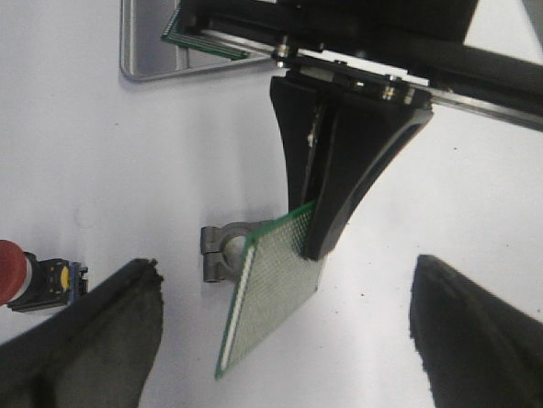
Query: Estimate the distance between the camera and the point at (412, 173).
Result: 32 cm.
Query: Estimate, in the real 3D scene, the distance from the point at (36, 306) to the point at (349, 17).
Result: 26 cm.
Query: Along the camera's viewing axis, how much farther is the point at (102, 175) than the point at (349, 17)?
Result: 21 cm.
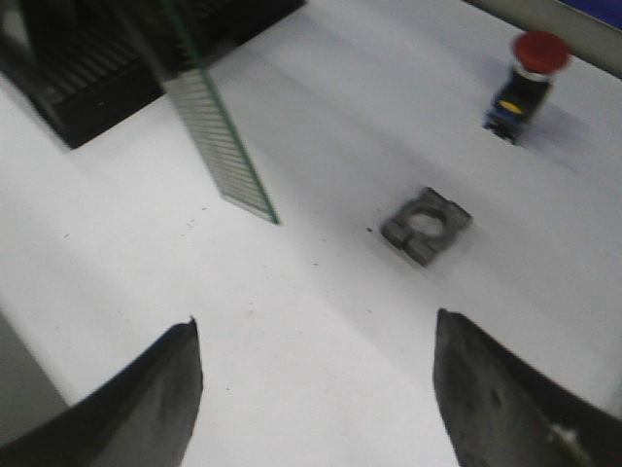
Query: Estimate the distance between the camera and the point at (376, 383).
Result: 29 cm.
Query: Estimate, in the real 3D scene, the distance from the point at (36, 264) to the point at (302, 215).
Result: 19 cm.
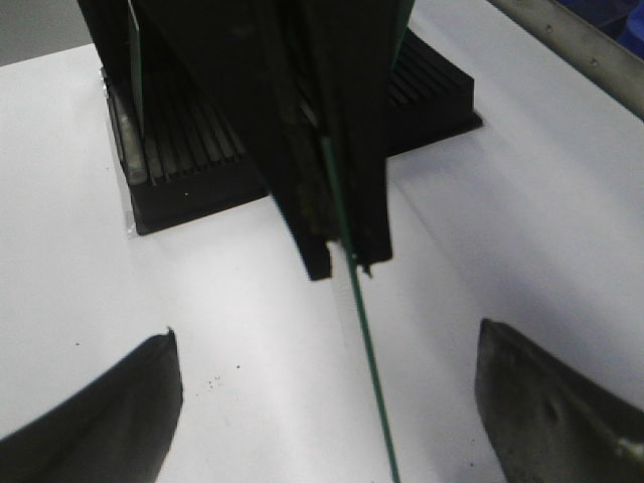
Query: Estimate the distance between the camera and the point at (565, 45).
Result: 43 cm.
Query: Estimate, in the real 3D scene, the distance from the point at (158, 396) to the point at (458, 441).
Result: 19 cm.
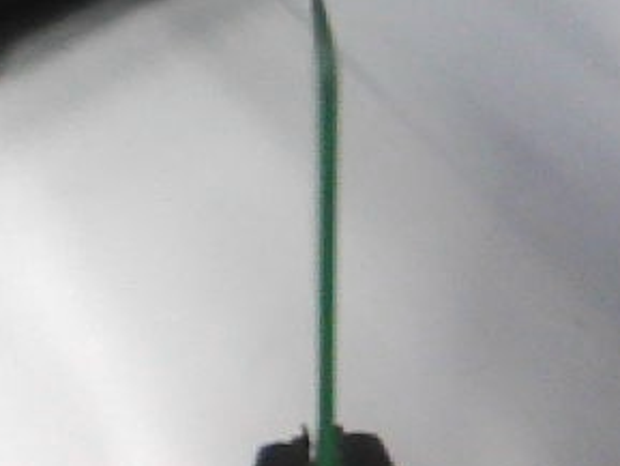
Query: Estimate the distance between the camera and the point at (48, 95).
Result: 32 cm.
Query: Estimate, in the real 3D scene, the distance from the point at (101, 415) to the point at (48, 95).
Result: 11 cm.
